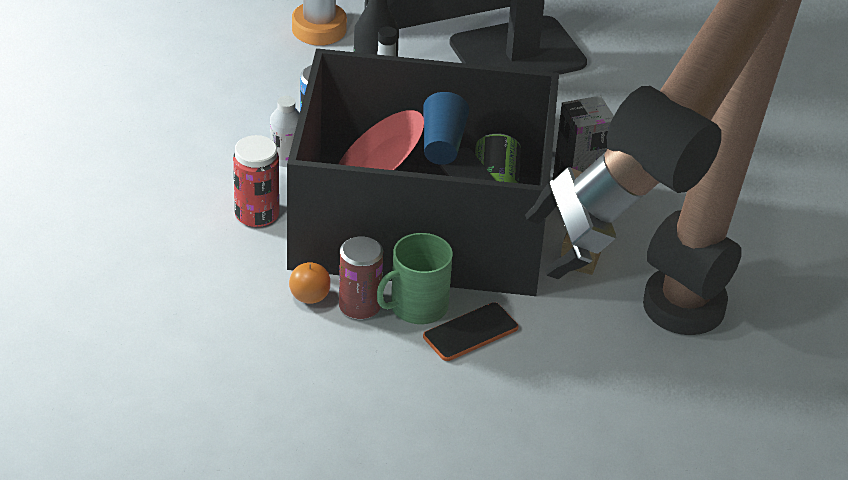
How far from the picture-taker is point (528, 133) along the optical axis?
3.157m

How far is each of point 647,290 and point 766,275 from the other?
22.3 centimetres

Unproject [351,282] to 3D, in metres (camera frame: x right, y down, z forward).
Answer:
(-0.111, 0.065, 2.895)

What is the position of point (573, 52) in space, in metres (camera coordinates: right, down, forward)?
(0.275, -0.345, 3.480)

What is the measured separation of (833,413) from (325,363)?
77.0 cm

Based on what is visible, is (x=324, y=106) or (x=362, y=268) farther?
(x=324, y=106)

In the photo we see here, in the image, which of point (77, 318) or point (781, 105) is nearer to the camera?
point (77, 318)

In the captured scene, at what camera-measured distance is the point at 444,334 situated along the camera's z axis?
2.922 m

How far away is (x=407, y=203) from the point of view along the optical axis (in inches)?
114.38

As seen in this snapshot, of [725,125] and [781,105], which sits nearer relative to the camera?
[725,125]

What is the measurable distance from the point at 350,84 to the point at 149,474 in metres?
0.781

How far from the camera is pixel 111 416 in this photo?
2.775 m

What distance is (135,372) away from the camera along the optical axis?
111.91 inches

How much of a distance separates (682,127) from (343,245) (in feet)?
2.341

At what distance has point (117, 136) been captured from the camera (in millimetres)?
3254

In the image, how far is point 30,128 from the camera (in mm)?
3259

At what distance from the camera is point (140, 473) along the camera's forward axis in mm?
2696
